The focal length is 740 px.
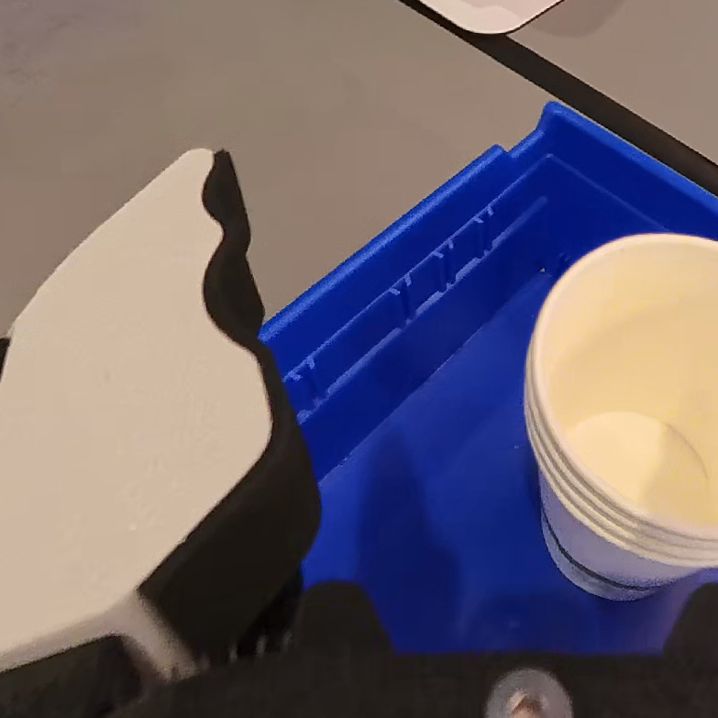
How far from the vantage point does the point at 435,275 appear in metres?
0.298

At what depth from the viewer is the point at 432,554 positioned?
0.314 meters

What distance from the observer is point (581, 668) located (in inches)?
2.15

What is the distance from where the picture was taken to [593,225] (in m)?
0.310

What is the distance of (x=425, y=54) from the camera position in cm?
45.3

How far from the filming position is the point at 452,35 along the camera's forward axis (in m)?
0.459
